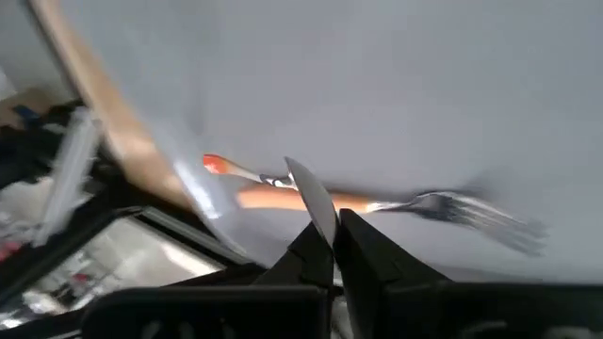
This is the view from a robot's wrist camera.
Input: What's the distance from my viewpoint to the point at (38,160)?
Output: roughly 18.6 in
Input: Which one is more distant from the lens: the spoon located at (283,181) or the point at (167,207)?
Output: the point at (167,207)
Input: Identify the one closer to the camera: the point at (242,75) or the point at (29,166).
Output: the point at (242,75)
